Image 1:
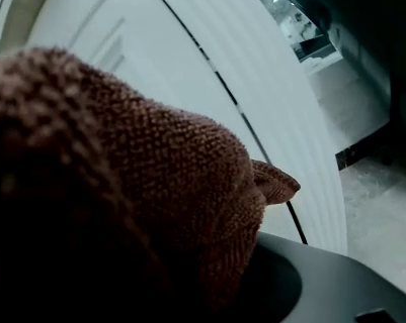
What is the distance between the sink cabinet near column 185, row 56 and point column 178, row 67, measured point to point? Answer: Around 0.4 inches.
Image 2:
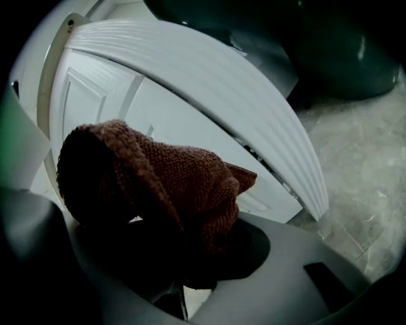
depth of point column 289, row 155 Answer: It's 2.8 inches away.
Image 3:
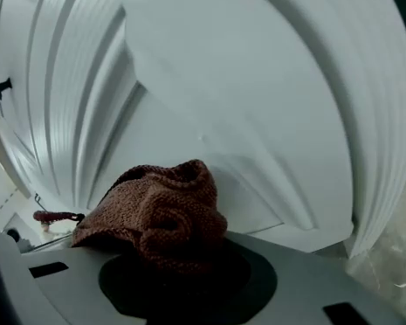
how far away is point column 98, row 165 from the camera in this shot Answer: About 2.7 inches from the camera.
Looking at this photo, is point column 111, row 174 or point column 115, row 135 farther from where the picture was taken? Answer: The farther one is point column 111, row 174.
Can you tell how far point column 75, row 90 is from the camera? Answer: It's roughly 1.5 inches from the lens.
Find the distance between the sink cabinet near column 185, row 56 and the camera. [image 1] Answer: Estimated at 3.6 inches.
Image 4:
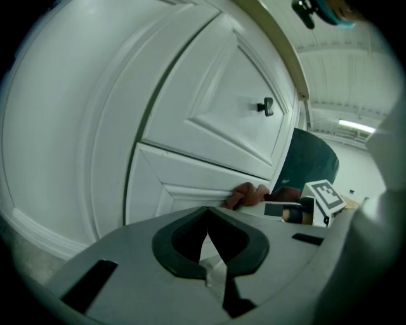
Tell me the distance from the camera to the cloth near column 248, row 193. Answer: 5.6 inches.
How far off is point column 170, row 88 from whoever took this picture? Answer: Close to 2.6 inches.
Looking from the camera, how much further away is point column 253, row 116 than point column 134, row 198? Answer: 2.3 inches more distance.
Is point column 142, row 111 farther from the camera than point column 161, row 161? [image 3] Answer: No
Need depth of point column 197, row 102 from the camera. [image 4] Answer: It's 3.2 inches away.
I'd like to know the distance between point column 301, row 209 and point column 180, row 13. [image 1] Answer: I get 7.5 inches.
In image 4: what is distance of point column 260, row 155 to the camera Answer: 6.4 inches or so.
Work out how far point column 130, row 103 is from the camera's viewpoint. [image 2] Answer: Depth: 2.4 inches.
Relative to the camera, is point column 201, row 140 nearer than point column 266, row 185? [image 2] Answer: Yes
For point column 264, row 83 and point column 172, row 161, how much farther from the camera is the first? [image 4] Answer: Close to 1.5 inches.
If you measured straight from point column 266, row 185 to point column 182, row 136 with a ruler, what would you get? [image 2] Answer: roughly 3.9 inches
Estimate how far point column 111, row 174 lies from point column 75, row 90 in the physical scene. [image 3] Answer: Around 2.2 inches.
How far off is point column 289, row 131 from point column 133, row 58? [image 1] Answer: 5.2 inches
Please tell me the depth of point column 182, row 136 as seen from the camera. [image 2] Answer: It's 2.8 inches away.
